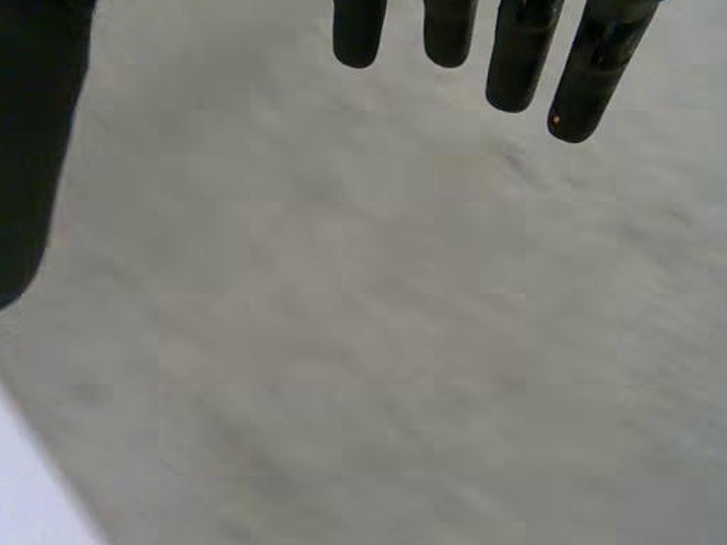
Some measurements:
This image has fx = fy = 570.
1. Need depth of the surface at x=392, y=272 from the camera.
approximately 580 mm
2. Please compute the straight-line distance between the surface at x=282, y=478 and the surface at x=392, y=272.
approximately 230 mm
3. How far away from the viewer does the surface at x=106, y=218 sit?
approximately 587 mm
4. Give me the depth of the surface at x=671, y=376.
approximately 566 mm
